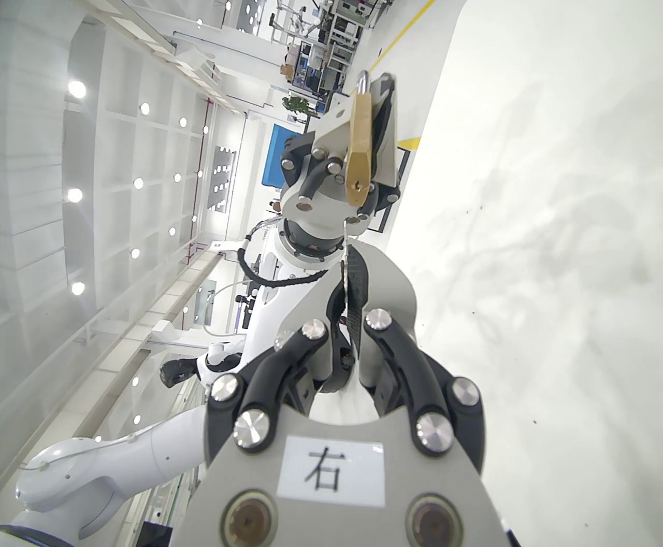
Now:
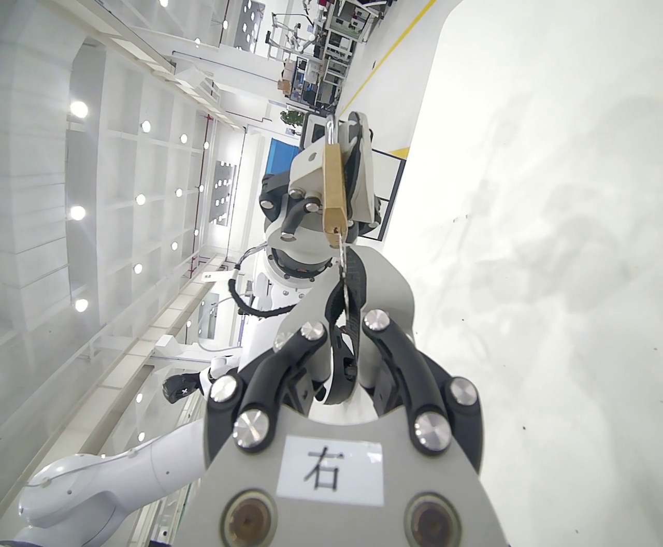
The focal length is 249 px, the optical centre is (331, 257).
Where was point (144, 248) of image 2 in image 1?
[141, 233]
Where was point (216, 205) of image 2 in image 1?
[215, 192]
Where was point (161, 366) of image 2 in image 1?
[158, 351]
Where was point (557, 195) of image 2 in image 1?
[571, 185]
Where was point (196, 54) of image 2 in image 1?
[198, 35]
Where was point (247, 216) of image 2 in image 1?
[246, 203]
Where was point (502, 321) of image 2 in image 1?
[509, 309]
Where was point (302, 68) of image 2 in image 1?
[306, 53]
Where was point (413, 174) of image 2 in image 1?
[422, 165]
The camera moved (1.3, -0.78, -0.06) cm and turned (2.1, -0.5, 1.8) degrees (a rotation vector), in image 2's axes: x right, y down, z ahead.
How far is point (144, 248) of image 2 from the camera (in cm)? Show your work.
Same point in image 1: (141, 233)
Lens distortion: too large to triangulate
Depth ≈ 445.5 cm
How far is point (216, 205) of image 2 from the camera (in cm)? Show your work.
Same point in image 1: (215, 192)
Lens distortion: small
Without the rotation = (215, 192) rotated by (-2.1, 0.5, -1.8) degrees = (217, 205)
Parallax in x = 217 - 216 = 1 px, too small to triangulate
Depth ≈ 605.3 cm
